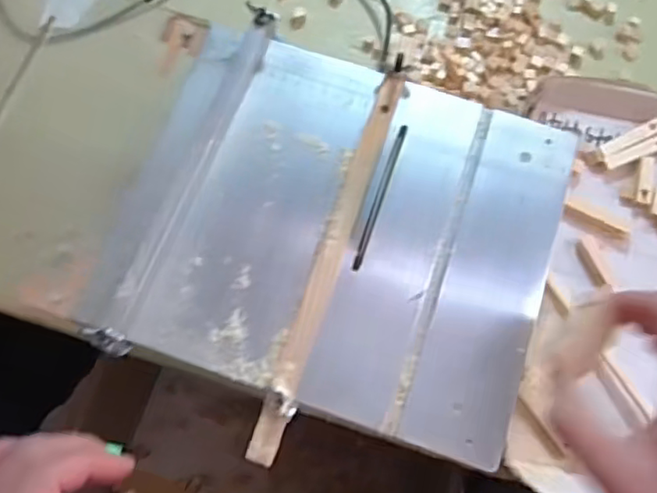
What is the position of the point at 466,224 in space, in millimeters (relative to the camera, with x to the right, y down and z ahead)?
(88, -14, 388)

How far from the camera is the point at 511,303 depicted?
14.47 inches

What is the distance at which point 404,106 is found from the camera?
41.2 centimetres

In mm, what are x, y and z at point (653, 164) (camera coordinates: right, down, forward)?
(256, -65, 479)

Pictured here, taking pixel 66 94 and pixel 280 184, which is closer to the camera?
pixel 280 184

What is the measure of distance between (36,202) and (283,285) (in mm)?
210

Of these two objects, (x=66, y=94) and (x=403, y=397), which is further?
(x=66, y=94)

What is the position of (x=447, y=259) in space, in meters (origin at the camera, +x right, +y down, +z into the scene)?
(0.074, 0.008, 0.380)

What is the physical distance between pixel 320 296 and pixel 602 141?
27.9 centimetres

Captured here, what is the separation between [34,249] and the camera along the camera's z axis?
17.74 inches

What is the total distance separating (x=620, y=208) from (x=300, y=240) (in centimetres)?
26.4

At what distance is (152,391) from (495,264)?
1.658ft

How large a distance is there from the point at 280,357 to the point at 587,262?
0.250 m

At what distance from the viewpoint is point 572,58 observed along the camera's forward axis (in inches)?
20.62

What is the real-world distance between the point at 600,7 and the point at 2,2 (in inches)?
20.63

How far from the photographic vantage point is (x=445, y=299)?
371 millimetres

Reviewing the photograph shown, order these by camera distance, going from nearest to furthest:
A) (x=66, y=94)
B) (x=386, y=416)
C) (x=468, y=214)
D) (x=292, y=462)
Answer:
(x=386, y=416), (x=468, y=214), (x=66, y=94), (x=292, y=462)

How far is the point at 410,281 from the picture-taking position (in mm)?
376

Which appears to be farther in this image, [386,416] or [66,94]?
[66,94]

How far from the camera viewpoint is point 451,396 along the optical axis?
1.165 feet

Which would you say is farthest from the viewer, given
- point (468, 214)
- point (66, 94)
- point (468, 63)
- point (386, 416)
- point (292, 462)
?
point (292, 462)

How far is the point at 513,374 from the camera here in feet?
1.170

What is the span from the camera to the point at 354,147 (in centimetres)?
39.9
